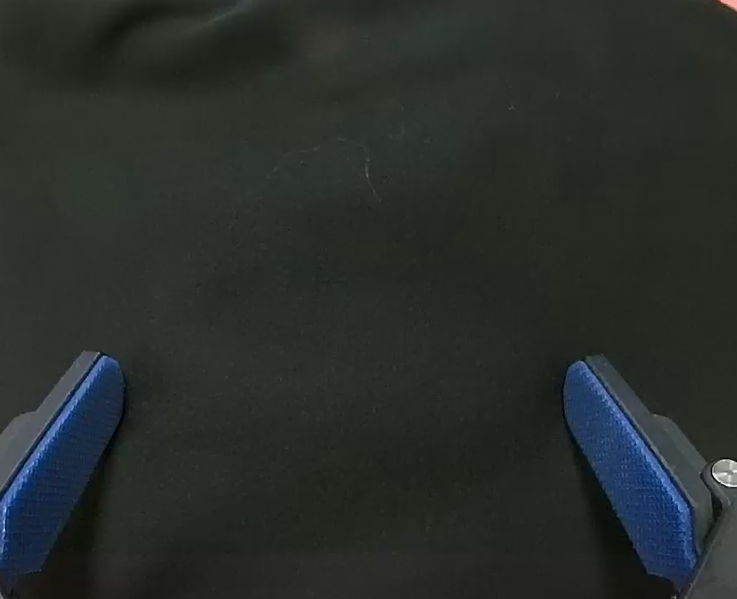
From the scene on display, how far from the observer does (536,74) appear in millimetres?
138

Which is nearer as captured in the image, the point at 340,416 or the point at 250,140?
the point at 340,416

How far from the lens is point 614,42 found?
0.467 feet

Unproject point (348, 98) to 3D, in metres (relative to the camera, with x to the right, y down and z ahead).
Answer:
(-0.005, -0.055, 0.137)

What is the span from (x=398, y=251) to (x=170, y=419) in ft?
0.22

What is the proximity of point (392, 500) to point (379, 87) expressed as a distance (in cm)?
10.5

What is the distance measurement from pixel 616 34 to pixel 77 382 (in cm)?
18.1

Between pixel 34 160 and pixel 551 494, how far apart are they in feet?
0.55

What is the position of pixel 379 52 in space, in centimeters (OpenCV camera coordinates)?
(0.4, -7.0, 14.0)

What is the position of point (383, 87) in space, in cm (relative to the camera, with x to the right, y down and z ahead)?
(0.5, -5.8, 13.7)

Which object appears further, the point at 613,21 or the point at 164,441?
the point at 613,21

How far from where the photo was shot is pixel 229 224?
12.6 cm

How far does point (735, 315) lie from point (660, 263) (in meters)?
0.03

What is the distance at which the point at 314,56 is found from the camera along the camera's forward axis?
0.14 m

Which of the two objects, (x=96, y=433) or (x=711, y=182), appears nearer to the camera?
(x=96, y=433)

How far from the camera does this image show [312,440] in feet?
0.36

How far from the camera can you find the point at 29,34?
139mm

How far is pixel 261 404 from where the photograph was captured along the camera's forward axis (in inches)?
4.49

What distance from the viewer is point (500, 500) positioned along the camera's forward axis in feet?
0.35

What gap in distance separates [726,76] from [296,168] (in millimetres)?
149

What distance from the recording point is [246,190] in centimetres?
12.9
